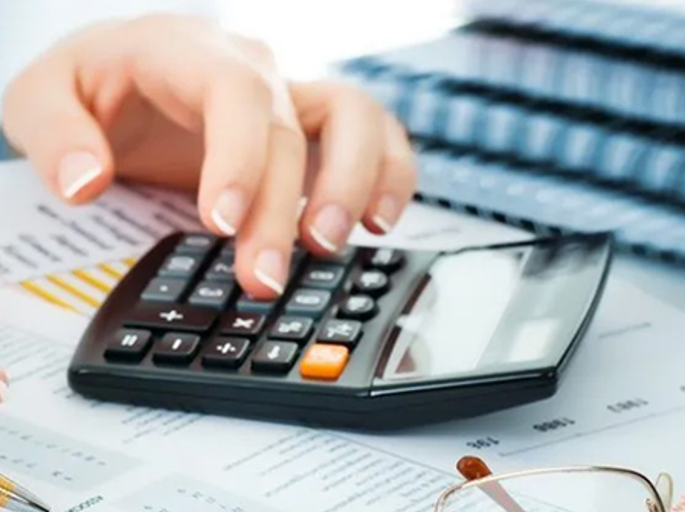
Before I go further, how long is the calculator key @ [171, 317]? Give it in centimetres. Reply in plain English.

In real life, the calculator key @ [171, 317] is about 2.3 cm long.

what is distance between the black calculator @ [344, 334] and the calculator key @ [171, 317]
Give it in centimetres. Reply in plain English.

The calculator key @ [171, 317] lies at a distance from the black calculator @ [344, 334] of about 4.6 cm.

